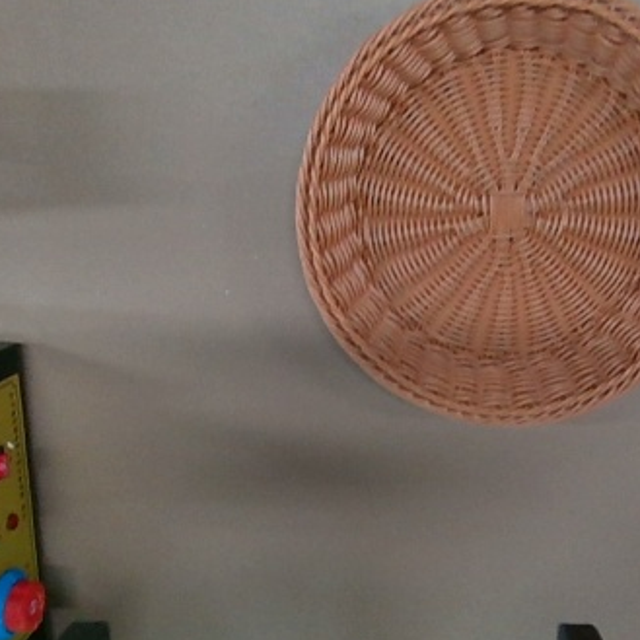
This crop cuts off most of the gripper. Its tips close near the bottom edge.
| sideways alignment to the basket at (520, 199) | Right: 10.3 centimeters. |
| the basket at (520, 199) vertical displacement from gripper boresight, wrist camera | Up: 12.6 centimeters. |
